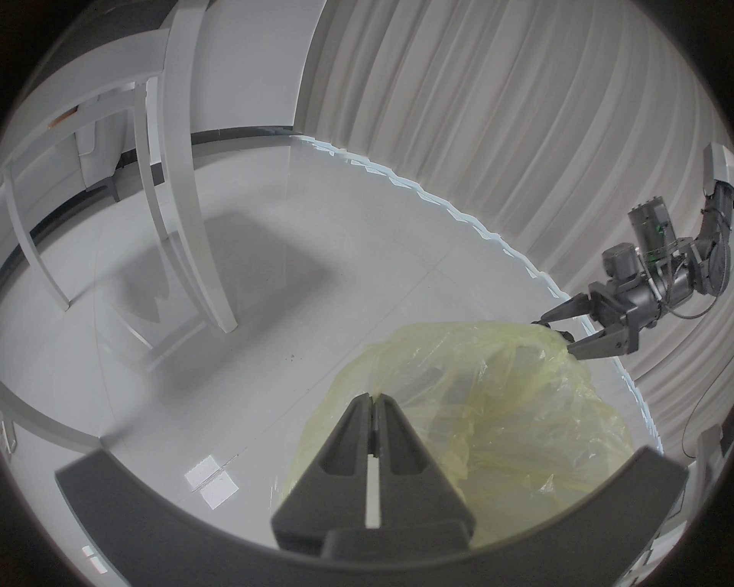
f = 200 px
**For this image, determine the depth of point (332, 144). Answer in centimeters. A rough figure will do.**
About 129 cm from the camera.

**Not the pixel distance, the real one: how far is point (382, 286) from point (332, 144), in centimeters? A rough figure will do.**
My estimate is 143 cm.

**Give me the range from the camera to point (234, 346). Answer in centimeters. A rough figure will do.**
That's 29 cm.

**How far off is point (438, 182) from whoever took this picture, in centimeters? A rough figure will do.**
Looks like 104 cm.

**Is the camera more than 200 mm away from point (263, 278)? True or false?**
True

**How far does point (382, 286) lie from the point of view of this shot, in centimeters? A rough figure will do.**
Close to 48 cm.

